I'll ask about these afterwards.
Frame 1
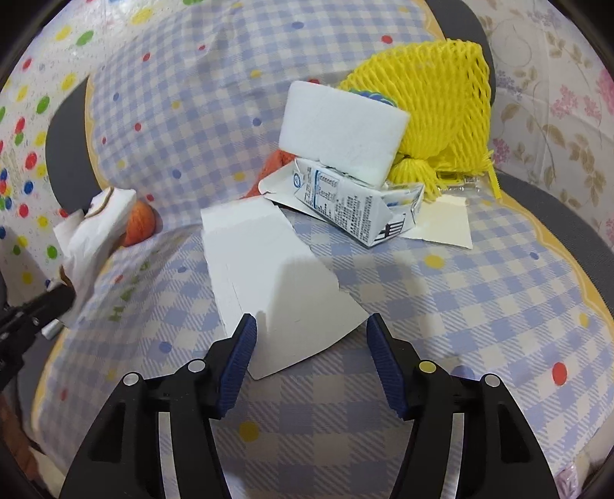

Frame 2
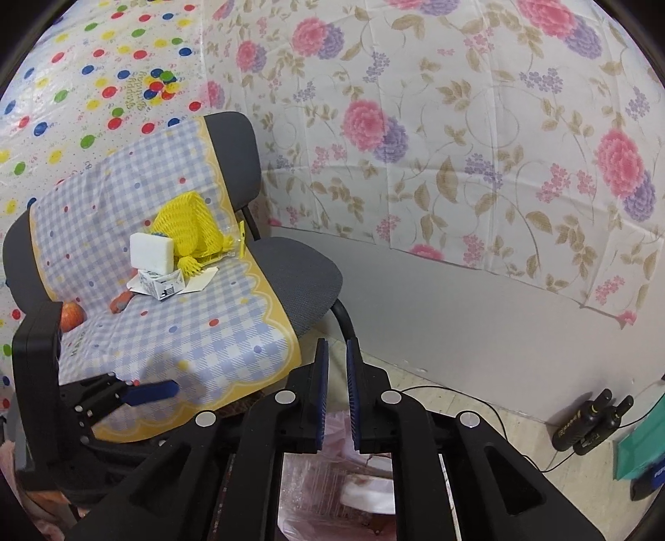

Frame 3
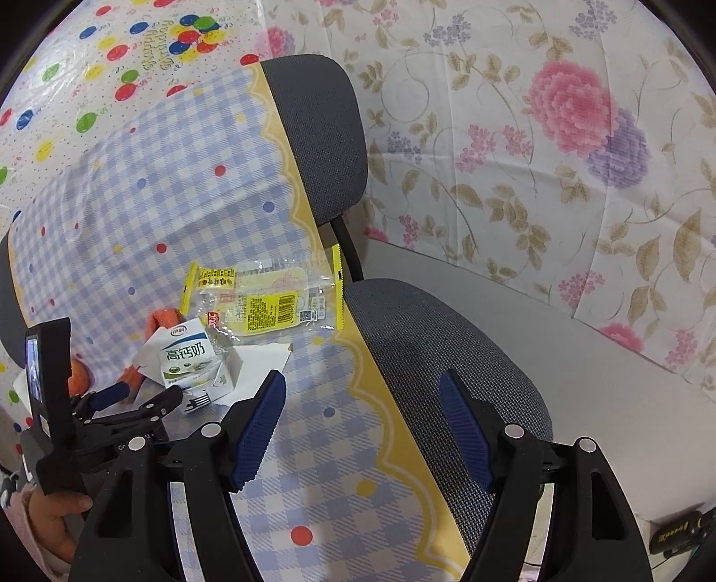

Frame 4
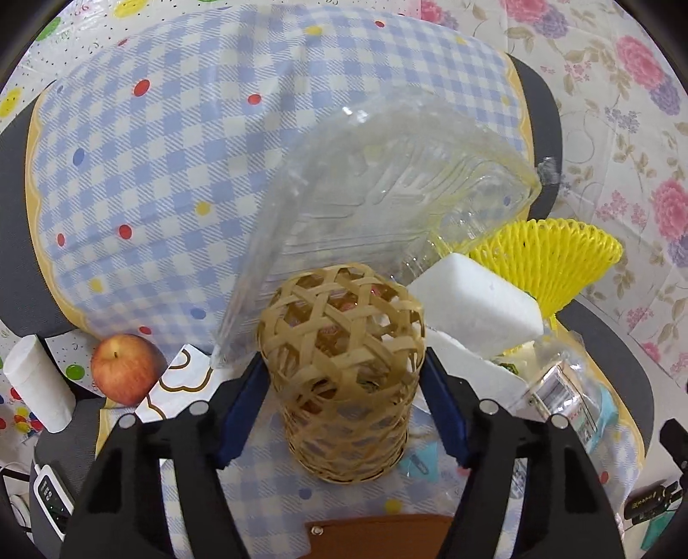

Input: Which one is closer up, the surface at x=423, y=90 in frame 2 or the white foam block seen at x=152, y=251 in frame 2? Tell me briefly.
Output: The surface at x=423, y=90 in frame 2, I think.
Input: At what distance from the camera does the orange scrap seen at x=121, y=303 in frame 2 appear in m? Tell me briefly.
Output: I'd estimate 0.394 metres.
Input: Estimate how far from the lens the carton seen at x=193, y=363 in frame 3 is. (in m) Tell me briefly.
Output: It's 0.242 metres away.
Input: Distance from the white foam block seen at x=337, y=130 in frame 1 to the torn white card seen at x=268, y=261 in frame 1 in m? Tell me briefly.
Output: Roughly 0.117 metres in a straight line.
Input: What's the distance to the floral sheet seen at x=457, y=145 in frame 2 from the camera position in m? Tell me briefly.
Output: Estimated at 0.358 metres.
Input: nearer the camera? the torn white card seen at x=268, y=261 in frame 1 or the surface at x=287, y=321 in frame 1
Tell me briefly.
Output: I'd say the surface at x=287, y=321 in frame 1.
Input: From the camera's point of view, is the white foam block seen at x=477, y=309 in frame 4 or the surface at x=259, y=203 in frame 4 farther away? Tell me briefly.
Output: The surface at x=259, y=203 in frame 4 sits farther back.
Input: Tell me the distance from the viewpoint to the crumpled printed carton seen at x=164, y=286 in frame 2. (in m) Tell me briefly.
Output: 0.390 metres, roughly.
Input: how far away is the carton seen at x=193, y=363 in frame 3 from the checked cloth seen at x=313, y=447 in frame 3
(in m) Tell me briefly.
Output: 0.154 metres or so.
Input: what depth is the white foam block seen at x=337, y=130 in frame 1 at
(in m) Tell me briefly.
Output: Roughly 0.168 metres.
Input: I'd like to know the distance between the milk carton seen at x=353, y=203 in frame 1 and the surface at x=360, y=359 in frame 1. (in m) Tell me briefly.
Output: Around 0.101 metres, point to point.
